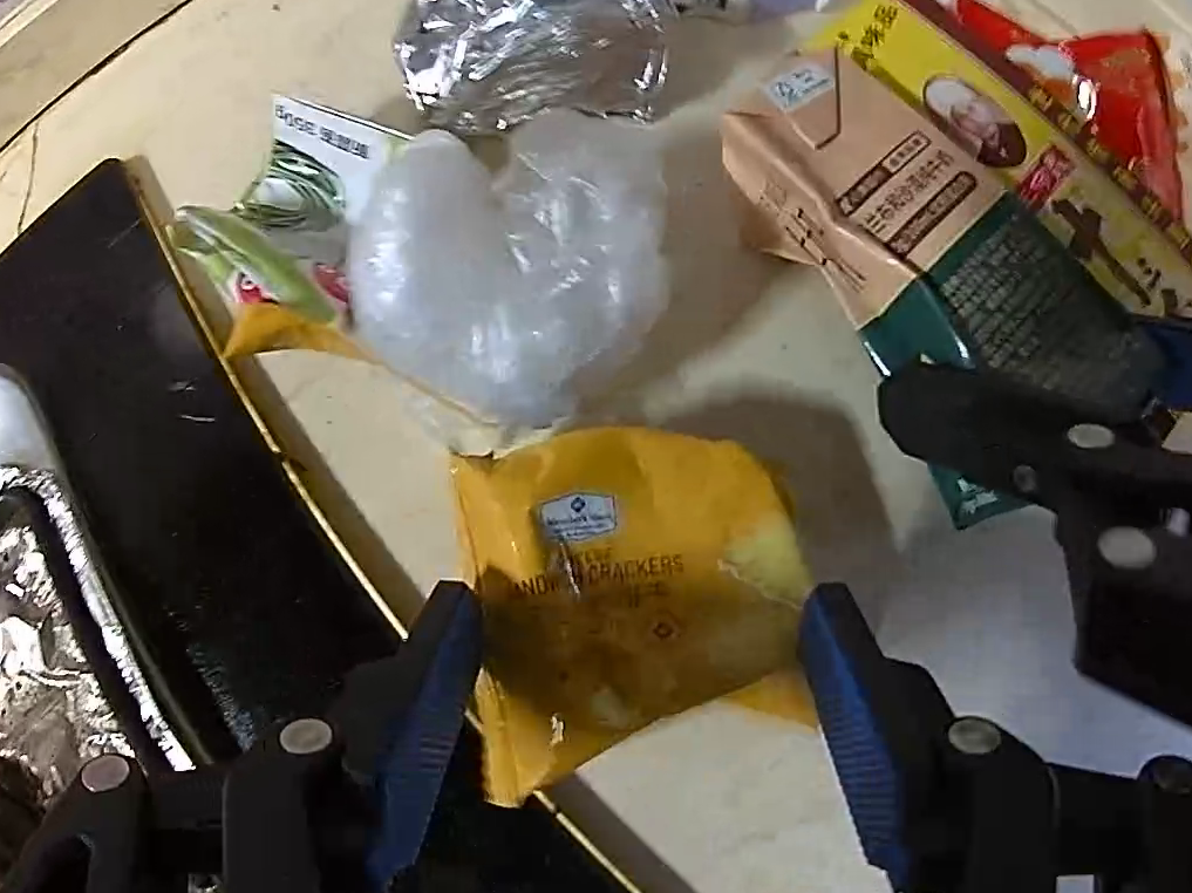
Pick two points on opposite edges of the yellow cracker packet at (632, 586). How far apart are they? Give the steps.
Physical span ≈ 5.4 cm
Edges: (605, 426), (655, 723)
Span in the image = √((655 − 605)² + (723 − 426)²) = 301 px
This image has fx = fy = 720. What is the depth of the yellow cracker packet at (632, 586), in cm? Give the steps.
Depth = focal length × physical span ÷ span in the image = 720 × 5.4 ÷ 301 = 12.9 cm
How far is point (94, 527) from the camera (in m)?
0.14
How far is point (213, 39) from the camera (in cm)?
21.3
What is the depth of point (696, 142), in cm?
20.1
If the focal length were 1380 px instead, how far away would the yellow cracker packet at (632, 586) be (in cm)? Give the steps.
Depth = focal length × physical span ÷ span in the image = 1380 × 5.4 ÷ 301 = 24.8 cm
